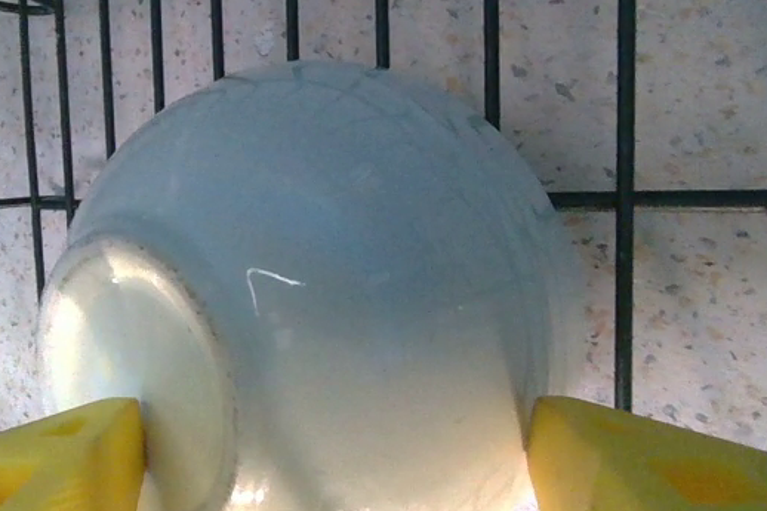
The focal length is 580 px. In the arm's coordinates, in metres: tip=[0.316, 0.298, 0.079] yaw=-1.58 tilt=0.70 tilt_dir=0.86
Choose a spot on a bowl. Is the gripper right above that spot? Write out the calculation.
Bowl: at (327, 282)
Spot straight below the gripper: (338, 428)
Gap right in the picture ~ 0.006 m
Gap up in the picture ~ 0.025 m
Picture right, in the arm's axes = (cos(yaw), sin(yaw)) = (cos(-1.58), sin(-1.58)) = (-0.009, -1.000)
Picture up, in the arm's axes = (-sin(yaw), cos(yaw)) = (1.000, -0.009)
Move = gap right * picture right + gap up * picture up = 0.006 * (-0.009, -1.000) + 0.025 * (1.000, -0.009) = (0.025, -0.006) m
Target = tip + move = (0.316, 0.298) + (0.025, -0.006) = (0.341, 0.292) m
Length of the move = sqrt(0.025**2 + (-0.006)**2) = 0.026 m
Lined up (within 0.02 m)? 0.026 >= 0.02, so no
